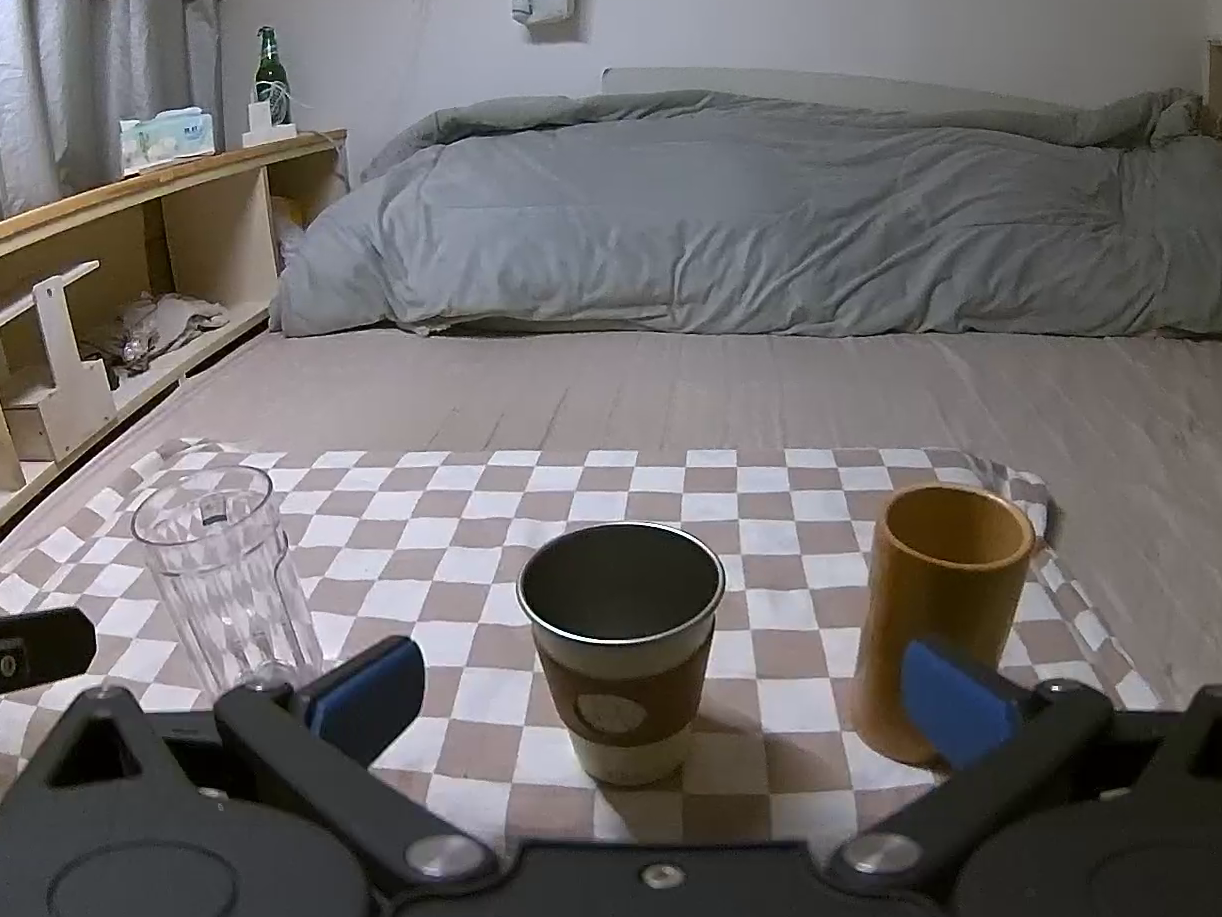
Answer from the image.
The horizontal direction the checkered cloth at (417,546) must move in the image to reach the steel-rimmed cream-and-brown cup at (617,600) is right.
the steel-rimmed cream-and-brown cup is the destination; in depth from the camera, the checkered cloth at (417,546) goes closer
